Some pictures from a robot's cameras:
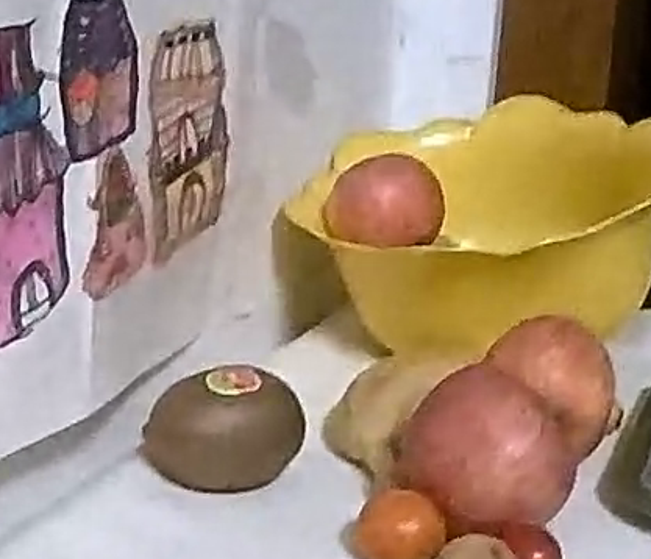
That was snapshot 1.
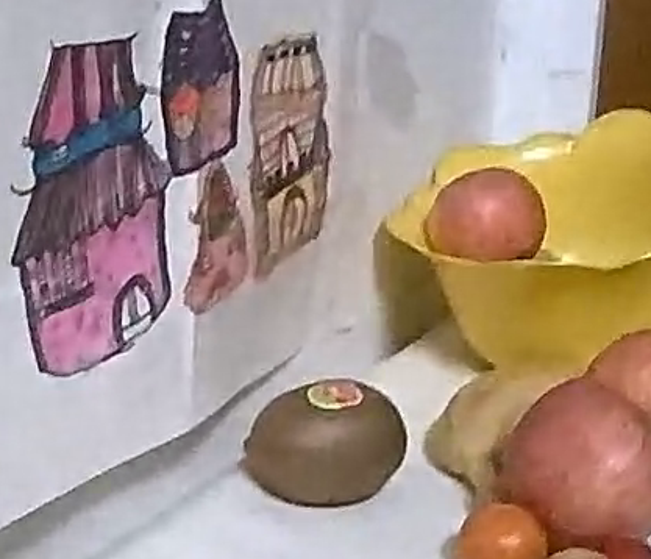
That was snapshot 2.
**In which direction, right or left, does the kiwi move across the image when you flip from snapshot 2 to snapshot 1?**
left

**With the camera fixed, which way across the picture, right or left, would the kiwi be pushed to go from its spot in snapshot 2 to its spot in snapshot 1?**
left

